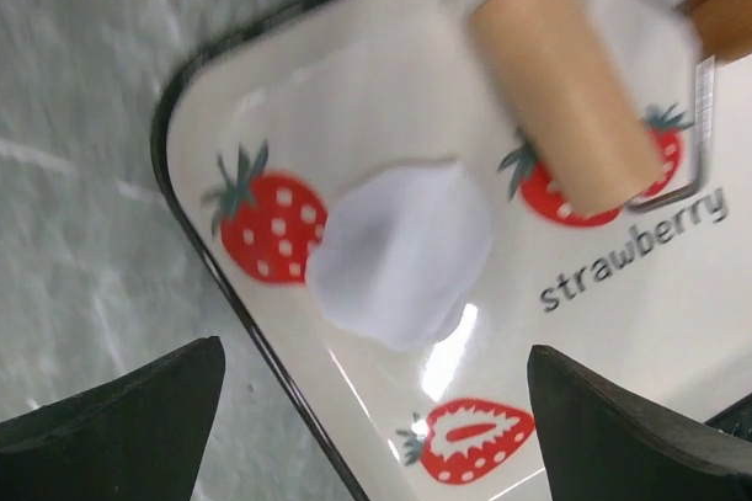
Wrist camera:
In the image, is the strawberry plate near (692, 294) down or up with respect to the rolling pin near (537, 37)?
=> down
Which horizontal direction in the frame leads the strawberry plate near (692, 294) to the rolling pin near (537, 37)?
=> left
